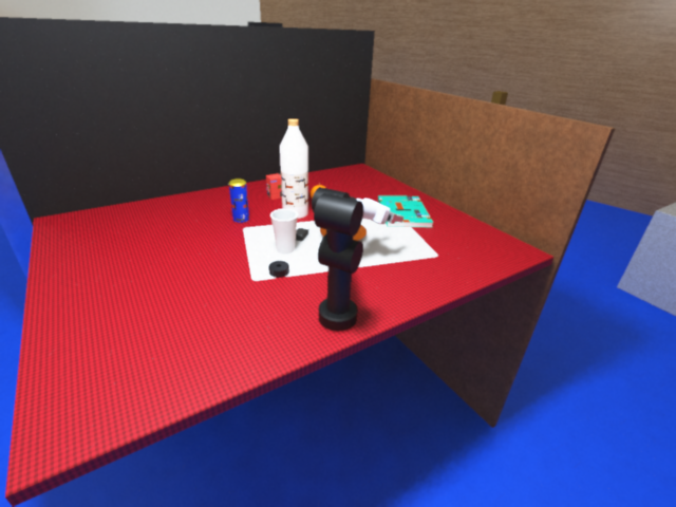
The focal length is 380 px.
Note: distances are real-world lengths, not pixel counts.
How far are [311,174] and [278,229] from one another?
68.9cm

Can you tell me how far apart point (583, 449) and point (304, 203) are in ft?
4.72

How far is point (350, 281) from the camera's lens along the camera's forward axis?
2.572 feet

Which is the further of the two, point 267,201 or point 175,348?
point 267,201

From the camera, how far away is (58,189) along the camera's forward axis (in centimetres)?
121.7

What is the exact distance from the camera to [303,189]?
4.088ft

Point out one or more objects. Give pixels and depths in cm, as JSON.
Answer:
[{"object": "gear", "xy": [279, 268], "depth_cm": 98.0}, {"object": "cup", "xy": [284, 230], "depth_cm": 103.3}, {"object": "can", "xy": [239, 201], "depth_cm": 119.6}, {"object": "bottle", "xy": [295, 170], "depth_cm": 120.0}]

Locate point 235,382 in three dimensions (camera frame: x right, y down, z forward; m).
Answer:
(-0.188, 0.236, 0.692)

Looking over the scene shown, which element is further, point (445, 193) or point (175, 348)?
point (445, 193)

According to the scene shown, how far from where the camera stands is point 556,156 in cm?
106.8

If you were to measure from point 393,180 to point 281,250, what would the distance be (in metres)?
0.76

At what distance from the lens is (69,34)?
1064mm

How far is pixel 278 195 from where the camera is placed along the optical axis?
4.648 feet

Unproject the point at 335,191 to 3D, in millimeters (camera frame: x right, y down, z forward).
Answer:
(-6, -145, 891)

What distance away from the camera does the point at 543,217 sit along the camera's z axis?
1143mm

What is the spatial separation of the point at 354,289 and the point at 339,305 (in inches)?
6.08

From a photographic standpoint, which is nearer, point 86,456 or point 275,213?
point 86,456

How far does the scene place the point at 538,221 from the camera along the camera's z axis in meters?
1.16
